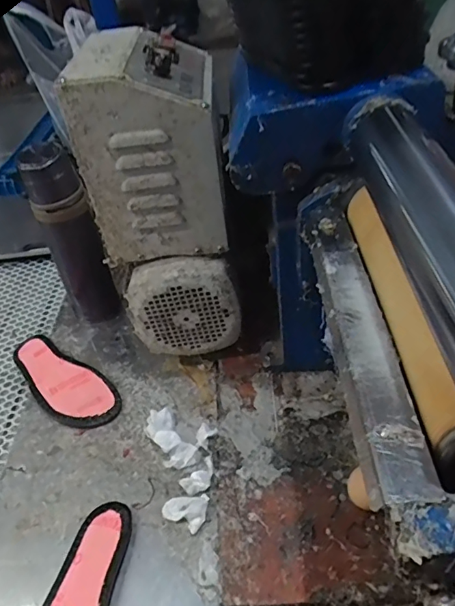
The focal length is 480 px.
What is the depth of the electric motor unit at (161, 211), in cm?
57.9
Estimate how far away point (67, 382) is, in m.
0.65
